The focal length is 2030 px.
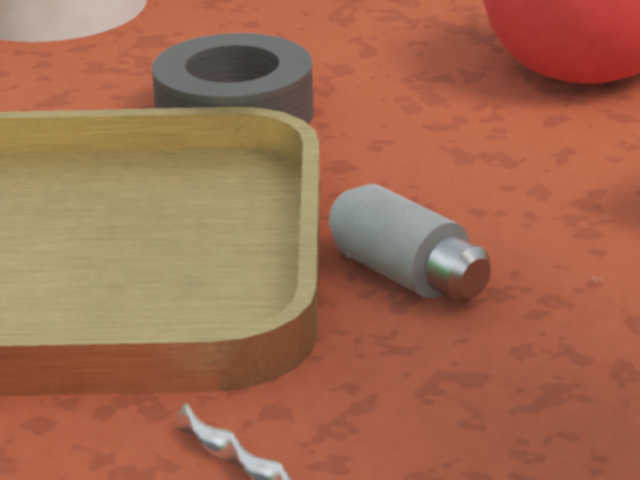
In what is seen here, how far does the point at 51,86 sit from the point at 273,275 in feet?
0.55

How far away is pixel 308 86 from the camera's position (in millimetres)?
682

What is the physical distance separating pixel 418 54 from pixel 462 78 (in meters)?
0.03

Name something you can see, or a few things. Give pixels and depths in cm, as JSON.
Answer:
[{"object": "plug", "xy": [409, 244], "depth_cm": 57.1}]

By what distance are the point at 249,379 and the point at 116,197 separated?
11.7 cm

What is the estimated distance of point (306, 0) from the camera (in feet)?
2.58

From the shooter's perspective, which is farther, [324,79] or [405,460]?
[324,79]

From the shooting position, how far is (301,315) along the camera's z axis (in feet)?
1.79

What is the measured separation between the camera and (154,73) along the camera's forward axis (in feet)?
2.23

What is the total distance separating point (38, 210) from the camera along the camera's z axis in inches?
24.80

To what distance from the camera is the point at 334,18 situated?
771 mm

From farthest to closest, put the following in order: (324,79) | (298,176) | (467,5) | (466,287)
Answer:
(467,5)
(324,79)
(298,176)
(466,287)

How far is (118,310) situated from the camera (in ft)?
1.88

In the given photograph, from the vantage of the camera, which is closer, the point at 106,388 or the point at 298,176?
the point at 106,388

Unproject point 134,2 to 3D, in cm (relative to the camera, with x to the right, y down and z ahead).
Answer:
(-7.1, -9.1, 77.5)

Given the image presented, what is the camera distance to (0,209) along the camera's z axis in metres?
0.63

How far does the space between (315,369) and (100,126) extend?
0.15m

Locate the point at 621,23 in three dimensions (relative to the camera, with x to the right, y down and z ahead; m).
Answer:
(0.100, -0.072, 0.673)
